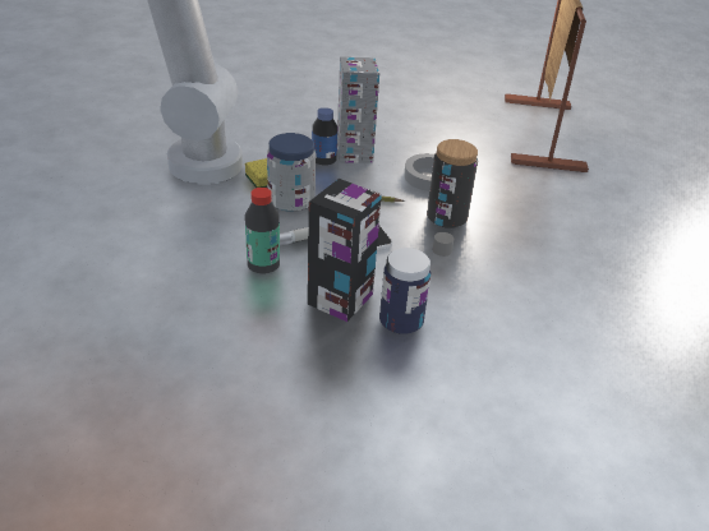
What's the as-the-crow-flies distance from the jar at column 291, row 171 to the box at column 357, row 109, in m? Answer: Roughly 0.22 m
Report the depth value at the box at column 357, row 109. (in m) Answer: Roughly 1.37 m
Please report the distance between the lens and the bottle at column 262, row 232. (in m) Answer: Roughly 1.10 m
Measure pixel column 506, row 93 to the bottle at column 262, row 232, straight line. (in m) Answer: Roughly 0.88 m
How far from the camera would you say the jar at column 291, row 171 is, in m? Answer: Roughly 1.24 m
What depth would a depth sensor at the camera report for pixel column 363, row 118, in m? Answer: Roughly 1.38 m
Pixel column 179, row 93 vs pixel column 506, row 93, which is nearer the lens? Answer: Pixel column 179, row 93
